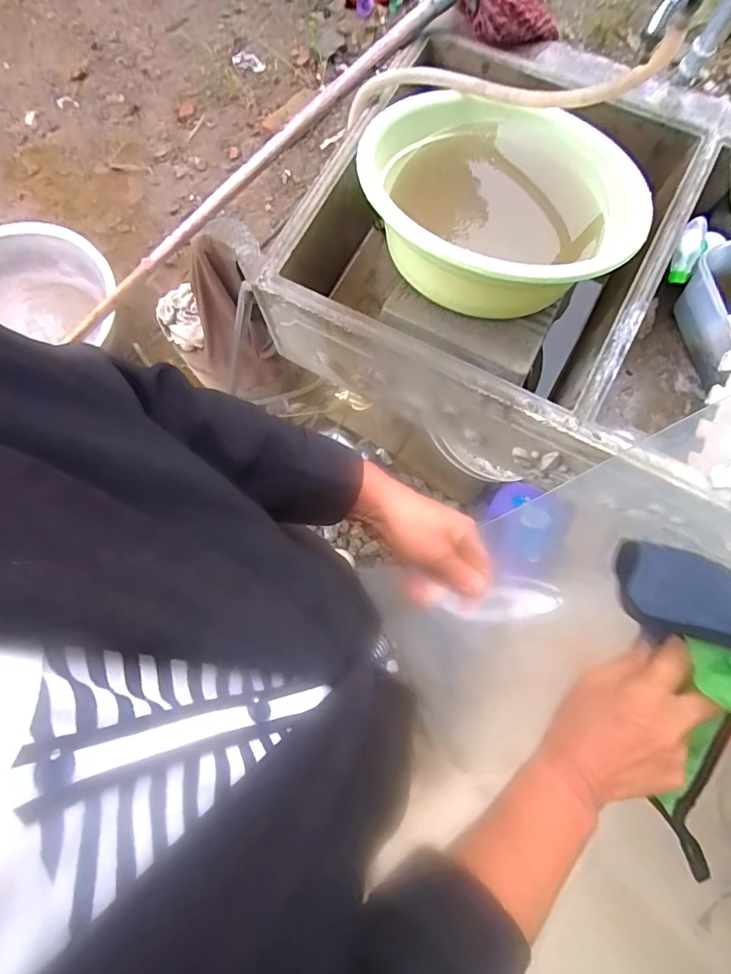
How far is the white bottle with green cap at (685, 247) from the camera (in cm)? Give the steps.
Edges: (705, 218), (671, 284)
True size ≈ 10.8 cm
Size in pixels = √((705 − 671)² + (284 − 218)²) = 74 px
Focal length ≈ 500 px
Distance = focal length × true size / size in pixels = 500 × 10.8 / 74 = 73.0 cm
